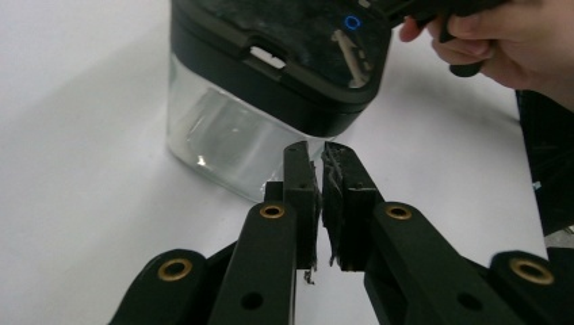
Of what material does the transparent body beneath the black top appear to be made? Clear plastic or glass
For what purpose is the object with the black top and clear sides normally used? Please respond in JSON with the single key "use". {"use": "storing items"}
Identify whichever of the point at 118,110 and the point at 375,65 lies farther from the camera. point at 118,110
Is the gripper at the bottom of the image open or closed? Nearly closed
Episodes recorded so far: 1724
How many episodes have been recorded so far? A total of 1724 episodes have been recorded so far.
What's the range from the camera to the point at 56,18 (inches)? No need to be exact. 7
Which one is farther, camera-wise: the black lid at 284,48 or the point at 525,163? point at 525,163
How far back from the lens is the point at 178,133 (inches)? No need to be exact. 6
